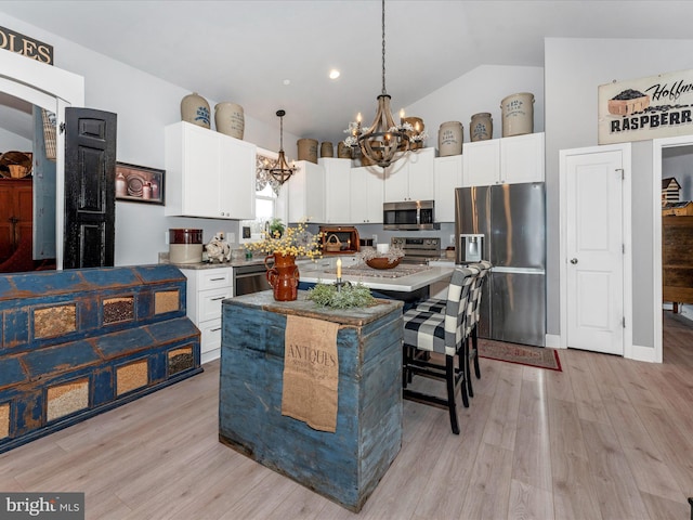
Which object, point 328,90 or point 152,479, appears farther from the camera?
point 328,90

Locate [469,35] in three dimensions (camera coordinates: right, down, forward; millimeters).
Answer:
(1453, -2656, 4062)

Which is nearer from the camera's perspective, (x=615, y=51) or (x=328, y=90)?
(x=615, y=51)

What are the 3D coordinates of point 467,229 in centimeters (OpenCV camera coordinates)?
(149, -38, 423)

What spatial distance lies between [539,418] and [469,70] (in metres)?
4.63

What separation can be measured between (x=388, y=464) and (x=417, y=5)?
4.03m

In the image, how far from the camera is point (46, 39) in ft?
8.90

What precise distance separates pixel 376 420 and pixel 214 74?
378 centimetres

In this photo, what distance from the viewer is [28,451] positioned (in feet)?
6.48

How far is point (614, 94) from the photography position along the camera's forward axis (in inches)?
139

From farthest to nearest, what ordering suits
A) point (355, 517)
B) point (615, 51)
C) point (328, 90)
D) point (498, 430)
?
point (328, 90) → point (615, 51) → point (498, 430) → point (355, 517)

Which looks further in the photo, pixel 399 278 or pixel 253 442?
pixel 399 278

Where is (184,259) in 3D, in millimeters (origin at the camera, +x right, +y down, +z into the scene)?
(-1618, -5, 3436)

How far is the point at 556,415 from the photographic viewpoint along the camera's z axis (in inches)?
94.0

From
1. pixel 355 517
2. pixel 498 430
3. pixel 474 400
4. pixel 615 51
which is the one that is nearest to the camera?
pixel 355 517

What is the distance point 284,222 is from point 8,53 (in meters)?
3.19

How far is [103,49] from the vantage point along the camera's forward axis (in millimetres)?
3035

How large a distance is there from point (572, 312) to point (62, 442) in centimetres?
457

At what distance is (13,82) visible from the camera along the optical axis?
8.28ft

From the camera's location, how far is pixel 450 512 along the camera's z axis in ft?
5.07

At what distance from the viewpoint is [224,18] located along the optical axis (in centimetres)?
307

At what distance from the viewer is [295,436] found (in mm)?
1689

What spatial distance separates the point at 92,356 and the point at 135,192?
166cm
